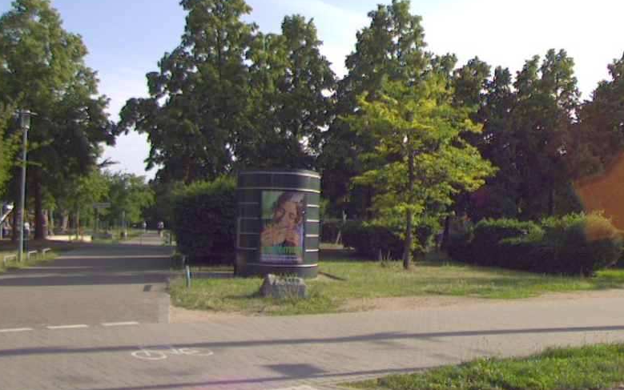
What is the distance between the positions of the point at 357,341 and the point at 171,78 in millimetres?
33464

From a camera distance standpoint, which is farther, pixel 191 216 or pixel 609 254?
pixel 609 254

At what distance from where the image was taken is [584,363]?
8711 millimetres

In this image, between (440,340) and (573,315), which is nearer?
(440,340)

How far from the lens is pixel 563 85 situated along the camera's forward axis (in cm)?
4584

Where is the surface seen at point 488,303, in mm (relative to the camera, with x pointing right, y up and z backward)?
(3309, -1968, -14630)

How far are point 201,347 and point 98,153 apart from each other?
41.9 metres

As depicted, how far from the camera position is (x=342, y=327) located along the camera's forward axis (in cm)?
1091

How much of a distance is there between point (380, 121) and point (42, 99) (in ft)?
60.5

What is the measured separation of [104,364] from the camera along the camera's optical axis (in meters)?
7.86

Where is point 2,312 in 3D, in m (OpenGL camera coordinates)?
(-4.38, -1.62, -11.55)

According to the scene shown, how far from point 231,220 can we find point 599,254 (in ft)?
41.6

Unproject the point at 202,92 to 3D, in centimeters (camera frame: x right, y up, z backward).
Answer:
(-539, 487, -4042)

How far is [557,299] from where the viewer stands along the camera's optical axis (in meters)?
15.9

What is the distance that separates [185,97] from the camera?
137 feet

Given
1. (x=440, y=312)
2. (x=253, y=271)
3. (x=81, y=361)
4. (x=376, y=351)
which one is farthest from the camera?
(x=253, y=271)

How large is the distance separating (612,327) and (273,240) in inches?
372

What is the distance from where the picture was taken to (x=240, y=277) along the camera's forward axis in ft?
60.6

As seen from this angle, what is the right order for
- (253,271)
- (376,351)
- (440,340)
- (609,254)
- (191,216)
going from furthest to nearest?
(609,254) > (191,216) > (253,271) > (440,340) > (376,351)

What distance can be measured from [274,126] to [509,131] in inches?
525

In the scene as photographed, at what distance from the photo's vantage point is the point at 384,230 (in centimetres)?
3439

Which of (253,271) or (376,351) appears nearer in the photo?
(376,351)

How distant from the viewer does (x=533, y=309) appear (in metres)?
14.0
